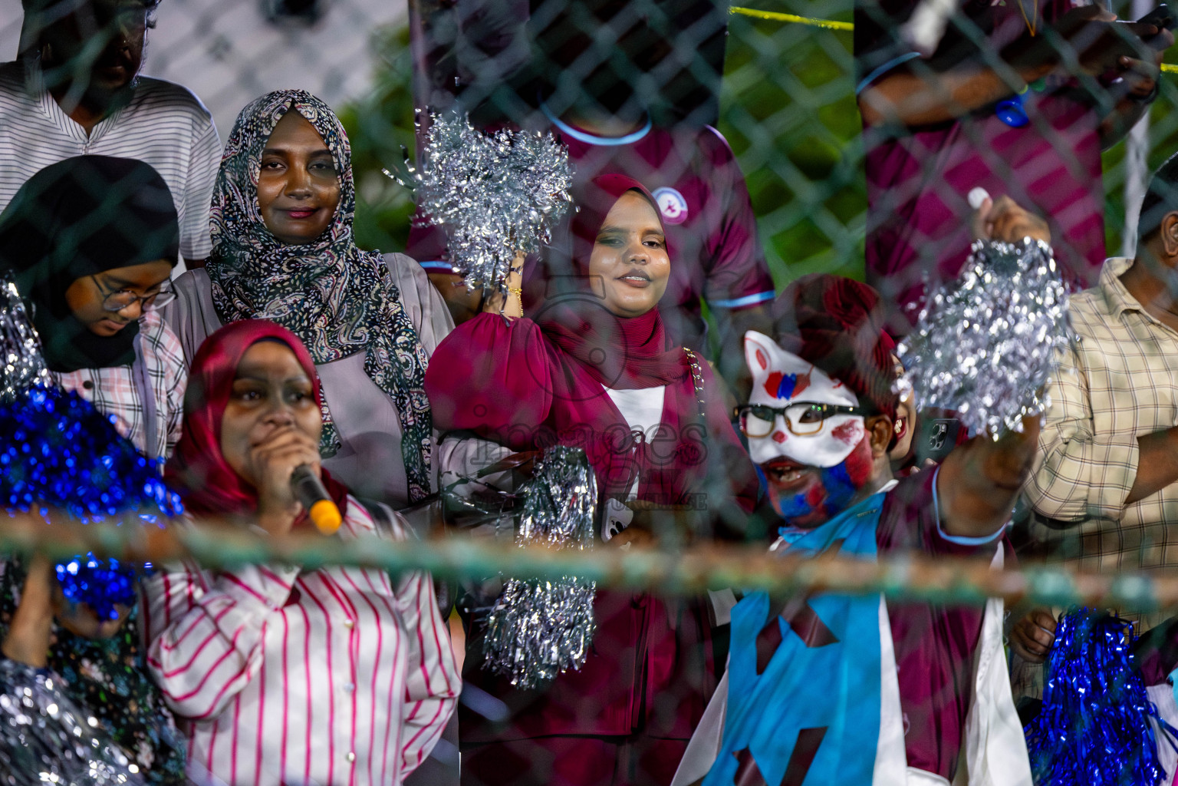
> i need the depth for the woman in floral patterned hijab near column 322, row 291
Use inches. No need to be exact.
125 in
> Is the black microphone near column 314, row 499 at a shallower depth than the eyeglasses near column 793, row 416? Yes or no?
yes
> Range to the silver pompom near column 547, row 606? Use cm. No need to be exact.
305 cm
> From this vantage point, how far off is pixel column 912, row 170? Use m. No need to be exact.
3.51 m
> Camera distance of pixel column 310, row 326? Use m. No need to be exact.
3.15 m
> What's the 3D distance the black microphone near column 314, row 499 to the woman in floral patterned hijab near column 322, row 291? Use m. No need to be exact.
0.59 m
